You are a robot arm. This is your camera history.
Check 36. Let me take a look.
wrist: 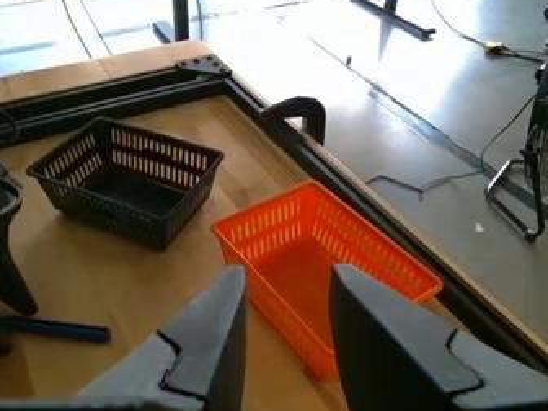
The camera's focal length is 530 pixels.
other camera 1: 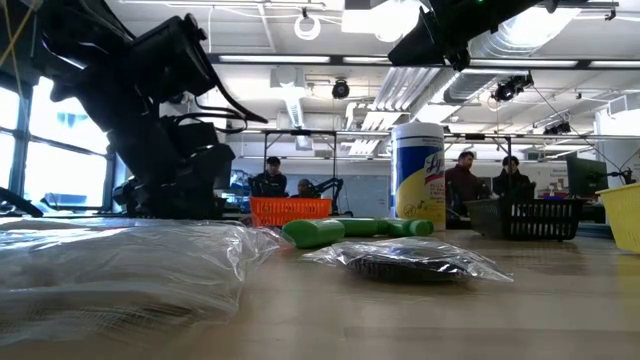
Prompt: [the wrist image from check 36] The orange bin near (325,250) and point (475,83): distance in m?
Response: 2.52

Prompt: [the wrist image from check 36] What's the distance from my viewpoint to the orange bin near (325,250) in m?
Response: 0.49

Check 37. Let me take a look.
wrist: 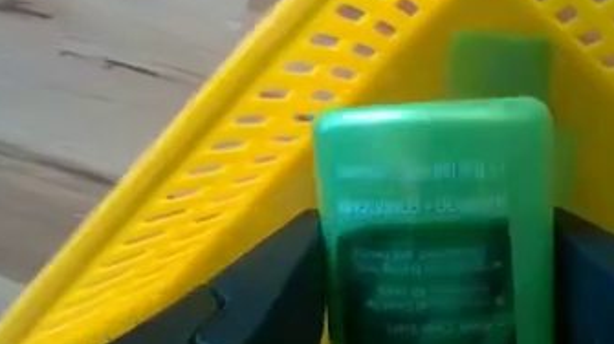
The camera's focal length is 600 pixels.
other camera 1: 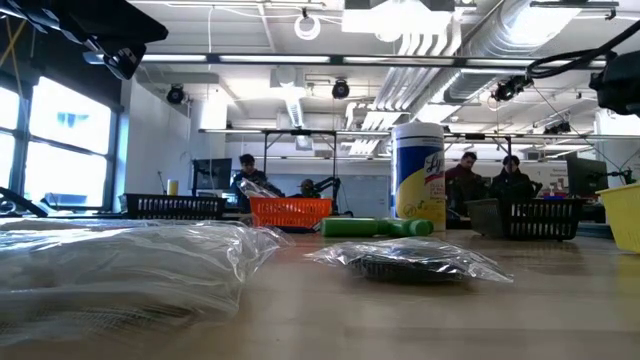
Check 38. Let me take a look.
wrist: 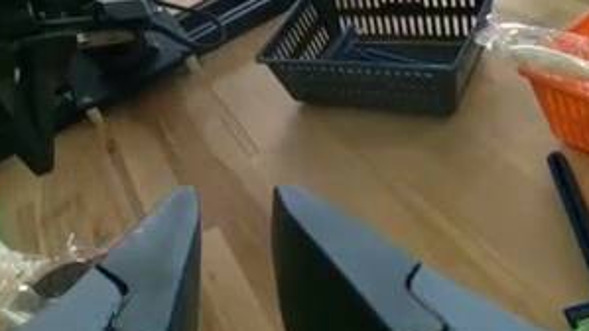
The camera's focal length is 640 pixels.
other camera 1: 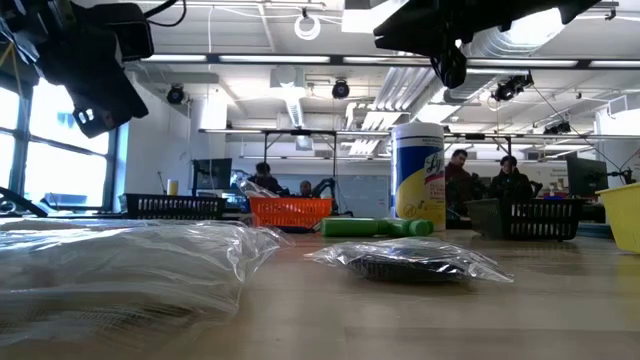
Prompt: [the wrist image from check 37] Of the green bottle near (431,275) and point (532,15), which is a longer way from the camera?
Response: point (532,15)

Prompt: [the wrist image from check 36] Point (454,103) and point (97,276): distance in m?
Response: 2.38

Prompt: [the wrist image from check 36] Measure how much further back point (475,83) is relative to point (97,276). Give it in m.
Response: 2.26

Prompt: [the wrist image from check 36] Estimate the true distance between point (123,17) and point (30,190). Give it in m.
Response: 2.84

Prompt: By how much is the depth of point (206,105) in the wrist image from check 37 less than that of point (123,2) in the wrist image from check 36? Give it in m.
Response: 3.14

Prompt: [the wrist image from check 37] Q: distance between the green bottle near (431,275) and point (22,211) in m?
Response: 0.15

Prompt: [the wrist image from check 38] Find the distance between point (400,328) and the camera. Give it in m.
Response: 0.06

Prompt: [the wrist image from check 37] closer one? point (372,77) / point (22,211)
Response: point (372,77)

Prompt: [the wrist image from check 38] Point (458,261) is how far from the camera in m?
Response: 0.38

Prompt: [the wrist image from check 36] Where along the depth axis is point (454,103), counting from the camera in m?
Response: 2.54

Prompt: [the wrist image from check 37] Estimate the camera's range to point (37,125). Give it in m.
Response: 0.19

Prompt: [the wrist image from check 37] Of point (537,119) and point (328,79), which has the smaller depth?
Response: point (537,119)

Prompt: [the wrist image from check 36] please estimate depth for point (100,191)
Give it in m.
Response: 0.54

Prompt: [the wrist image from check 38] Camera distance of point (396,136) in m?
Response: 0.47

